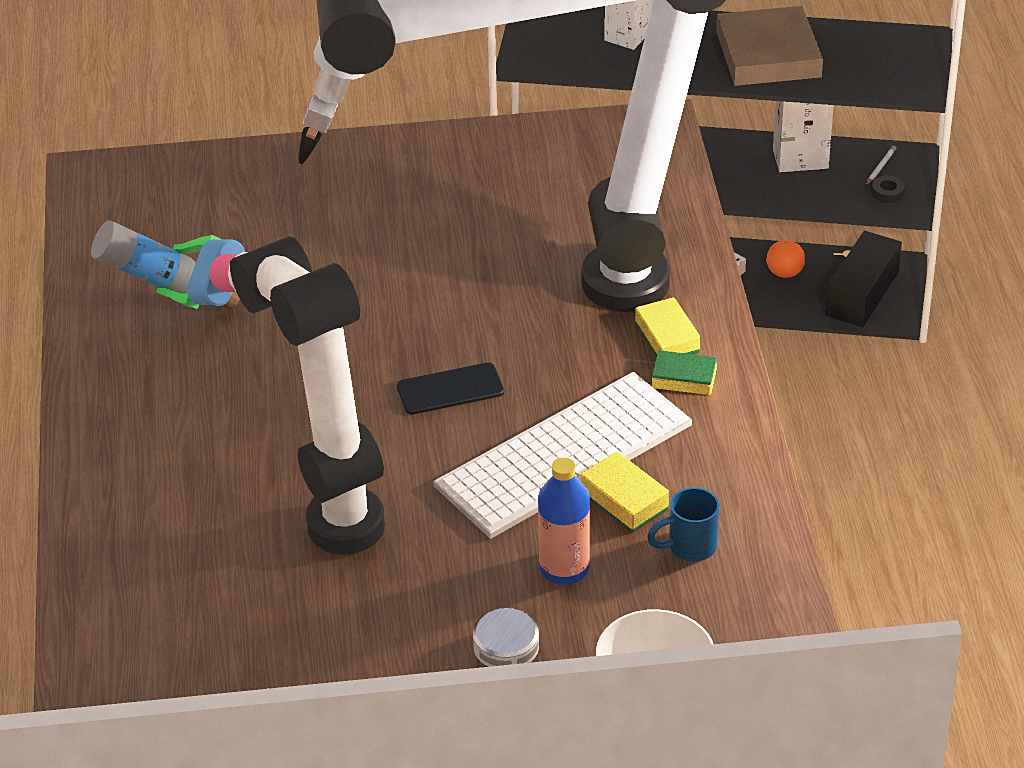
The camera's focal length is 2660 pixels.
With the gripper opened to 0.2 metres, will the sponge at [625, 492] fit between the fingers?
=> Yes
Could you tell me how long the sponge at [625, 492] is in the real world? Round it.
=> 0.1 metres
What is the Euclidean distance between the phone at [450, 388] and the sponge at [625, 492]? Round it.
=> 0.3 metres
